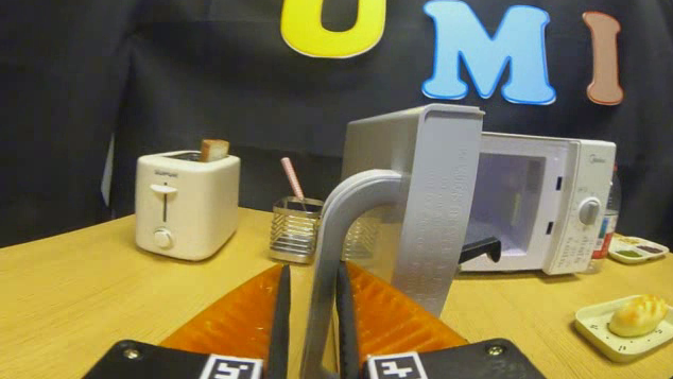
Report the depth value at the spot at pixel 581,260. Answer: About 43.4 centimeters from the camera.
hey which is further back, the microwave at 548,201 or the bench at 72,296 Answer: The more distant is the microwave.
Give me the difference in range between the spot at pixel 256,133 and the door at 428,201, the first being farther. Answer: Estimated 71.8 centimeters.
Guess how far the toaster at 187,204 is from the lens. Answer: About 44.6 centimeters.
